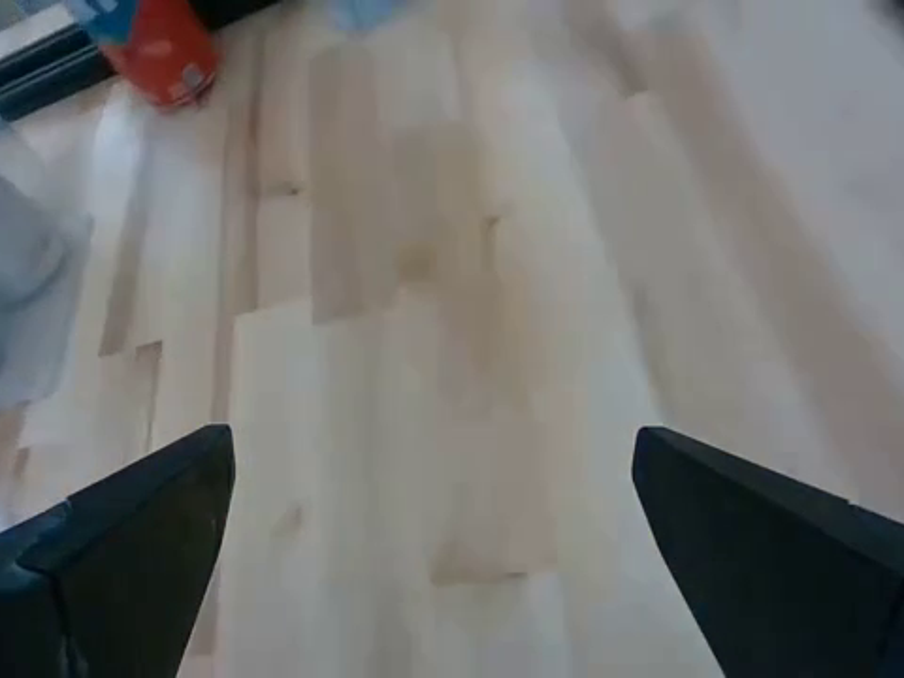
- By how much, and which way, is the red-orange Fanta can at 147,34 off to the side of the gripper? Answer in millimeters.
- left 159 mm
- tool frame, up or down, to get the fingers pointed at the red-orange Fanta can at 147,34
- up
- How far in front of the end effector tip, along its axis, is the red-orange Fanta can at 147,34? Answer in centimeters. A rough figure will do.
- ~33 cm
